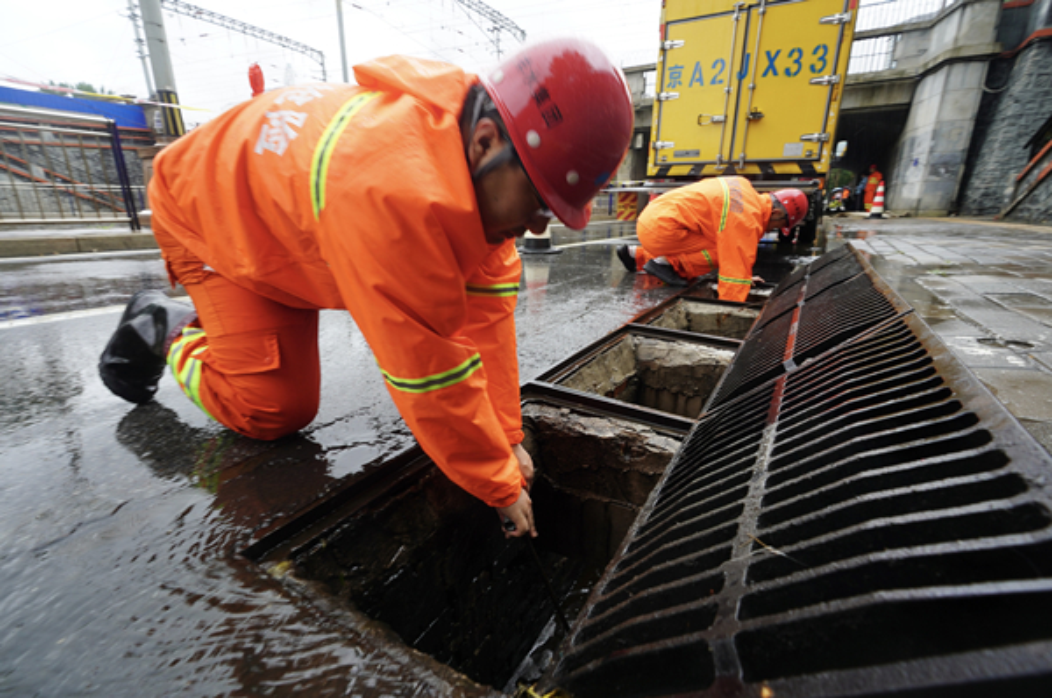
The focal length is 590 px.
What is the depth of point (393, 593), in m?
1.066
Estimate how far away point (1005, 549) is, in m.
0.549
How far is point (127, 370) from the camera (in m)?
1.279
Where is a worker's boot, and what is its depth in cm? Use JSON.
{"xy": [142, 344], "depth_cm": 126.1}
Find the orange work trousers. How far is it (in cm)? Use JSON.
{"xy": [244, 353], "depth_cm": 114.1}
